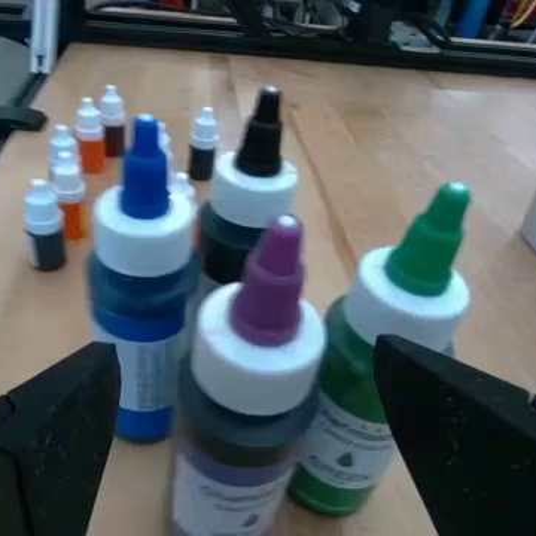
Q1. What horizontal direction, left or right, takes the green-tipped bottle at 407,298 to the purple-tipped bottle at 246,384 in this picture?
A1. left

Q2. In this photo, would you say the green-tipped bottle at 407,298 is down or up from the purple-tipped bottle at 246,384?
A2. up

